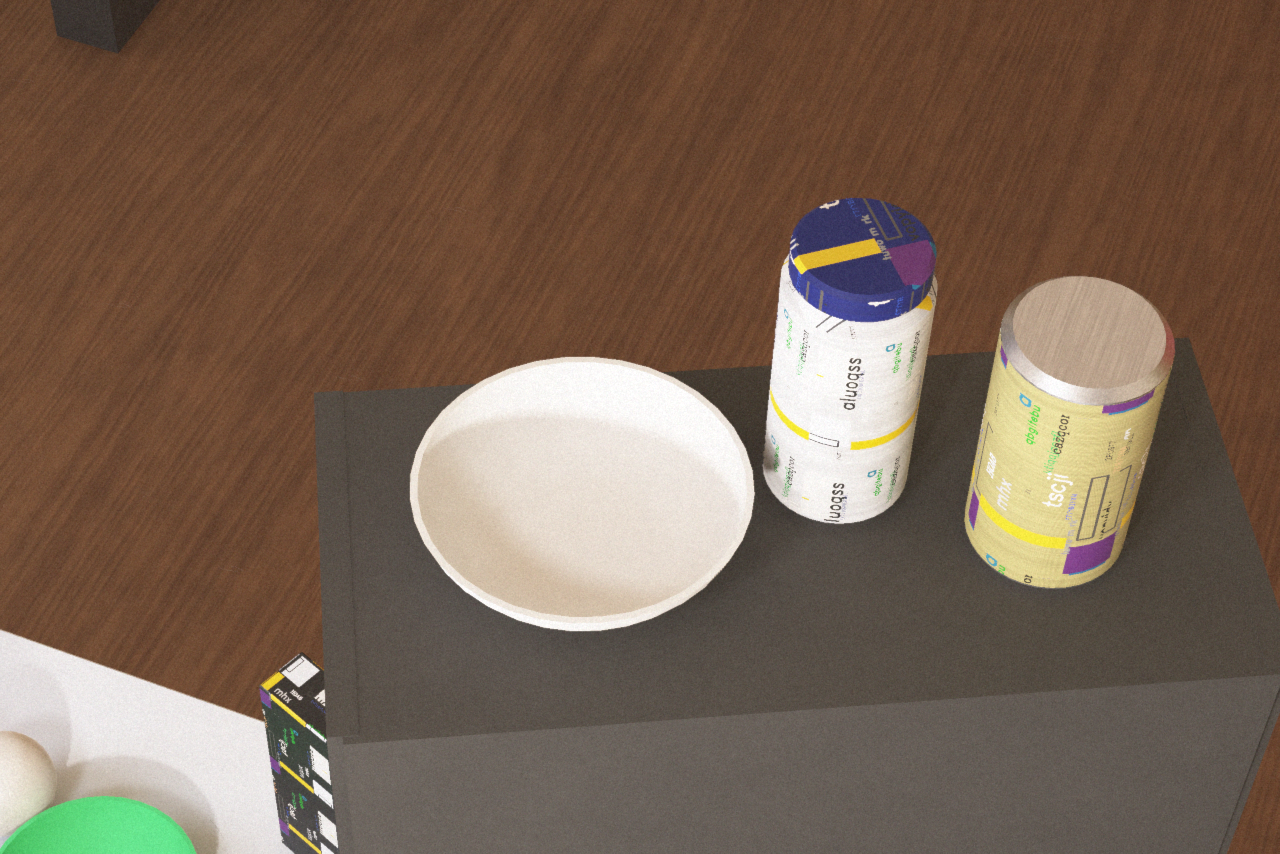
- does the camera sit more than 2000mm from the jar @ x=849, y=359
- no
- How far apart, point to point, are the jar @ x=849, y=359 and the bowl @ x=581, y=492? A rough figure will do.
- 145mm
- How far from the camera would you say the can @ x=1067, y=430 is? A rough figure will do.
- 981mm
- Say which is nearer to the lens: pixel x=1178, y=808 or pixel x=945, y=324.
- pixel x=1178, y=808
- Can you tell how far the bowl @ x=581, y=492 is from the camera? A rough figure will do.
- 1081mm
- From where the camera stands, is pixel x=1047, y=381 or pixel x=80, y=653 closer?
- pixel x=1047, y=381
- How far are pixel x=724, y=487 and the can @ x=1067, y=430 from each other? A rough figure will do.
- 151mm
